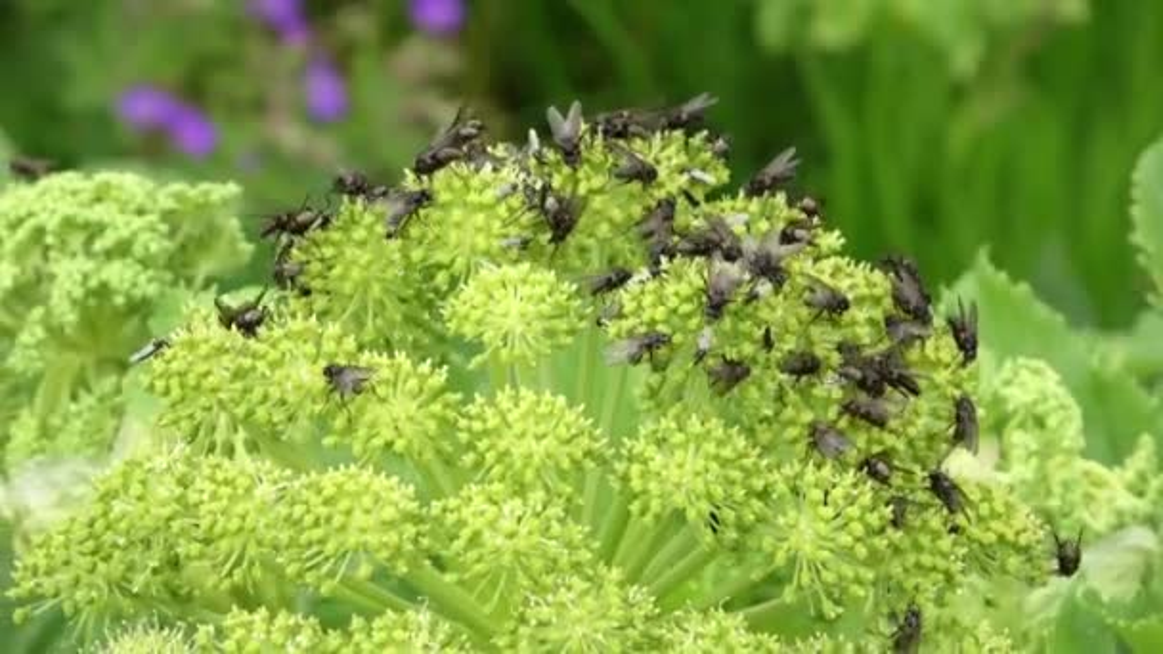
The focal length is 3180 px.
What is the depth value of the black fly at pixel x=448, y=144?
38.3cm
Estimate depth: the green stem at pixel x=722, y=591.
36.5cm
how far the black fly at pixel x=448, y=144 from the green stem at pixel x=722, y=591
6.4cm
What is the depth value of the thick stem at pixel x=450, y=599?
36.0cm
